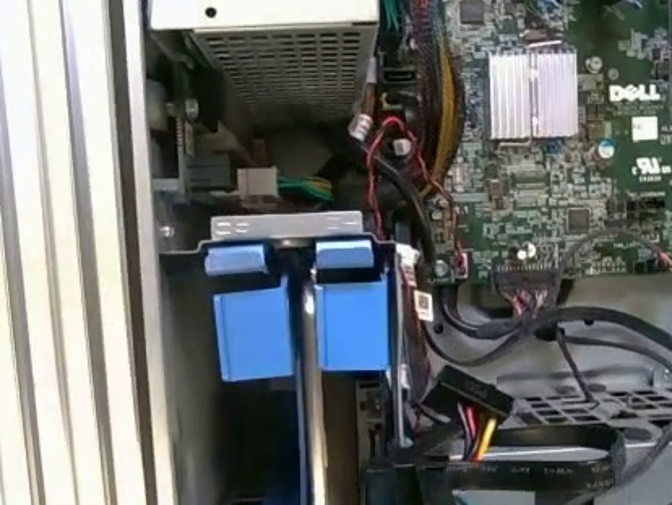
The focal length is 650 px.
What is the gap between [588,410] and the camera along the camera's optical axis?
30.1 centimetres

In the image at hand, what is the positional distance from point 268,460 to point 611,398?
0.175m

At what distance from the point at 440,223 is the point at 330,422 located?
156mm

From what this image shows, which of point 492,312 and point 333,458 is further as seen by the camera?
point 492,312

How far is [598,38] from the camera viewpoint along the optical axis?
1.069 feet

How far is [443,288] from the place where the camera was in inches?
12.92

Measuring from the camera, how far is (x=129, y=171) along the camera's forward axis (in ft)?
0.576

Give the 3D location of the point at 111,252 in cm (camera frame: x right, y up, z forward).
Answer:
(-11.8, 0.0, 34.2)

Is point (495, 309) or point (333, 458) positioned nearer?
point (333, 458)

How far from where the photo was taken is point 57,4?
0.341 meters

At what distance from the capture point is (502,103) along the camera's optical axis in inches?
12.50

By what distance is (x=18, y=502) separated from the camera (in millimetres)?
340

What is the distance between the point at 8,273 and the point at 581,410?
300 mm

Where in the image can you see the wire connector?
(469, 393)

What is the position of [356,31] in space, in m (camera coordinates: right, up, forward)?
(0.006, 0.062, 0.185)

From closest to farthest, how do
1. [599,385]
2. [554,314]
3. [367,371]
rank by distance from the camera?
1. [367,371]
2. [554,314]
3. [599,385]

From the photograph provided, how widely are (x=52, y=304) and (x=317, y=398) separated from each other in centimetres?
20.5

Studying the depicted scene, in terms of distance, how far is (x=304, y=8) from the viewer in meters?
0.179
